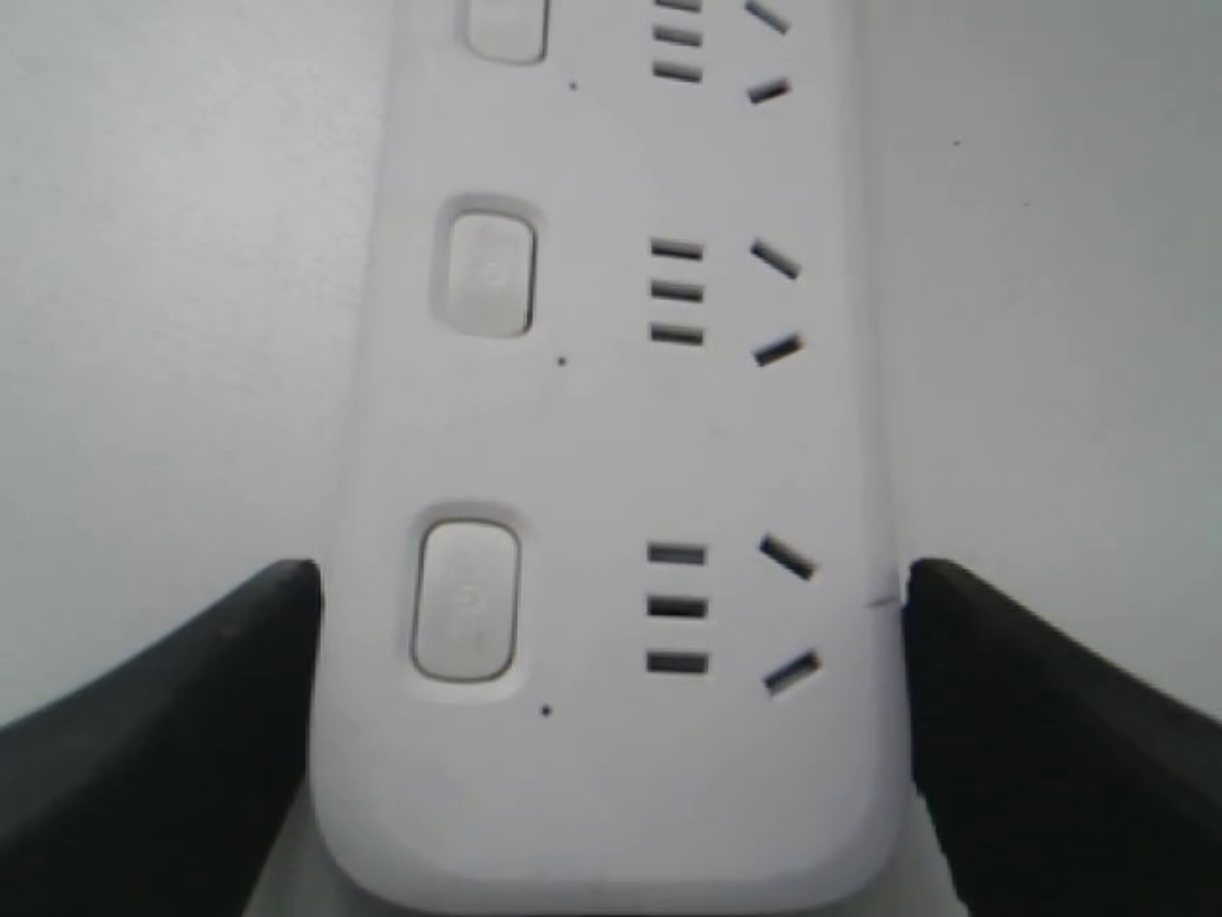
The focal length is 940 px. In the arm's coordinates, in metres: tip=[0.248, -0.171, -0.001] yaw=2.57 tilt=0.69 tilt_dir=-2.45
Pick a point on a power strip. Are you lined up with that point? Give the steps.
Power strip: pixel (613, 663)
Where the gripper would land if lowered vertically: (620, 666)
Error right in the picture ≈ -0.004 m
Error up in the picture ≈ 0.000 m
Picture right, in the arm's axes = (cos(yaw), sin(yaw)) = (cos(2.57), sin(2.57)) = (-0.841, 0.541)
Picture up, in the arm's axes = (-sin(yaw), cos(yaw)) = (-0.541, -0.841)
Move = error right × picture right + error up × picture up = -0.004 × (-0.841, 0.541) + 0.000 × (-0.541, -0.841) = (0.003, -0.002) m
Target = tip + move = (0.248, -0.171) + (0.003, -0.002) = (0.251, -0.173) m
Length of the move = √(0.003² + (-0.002)²) = 0.004 m
Lined up (within 0.02 m)? 0.004 < 0.02, so yes
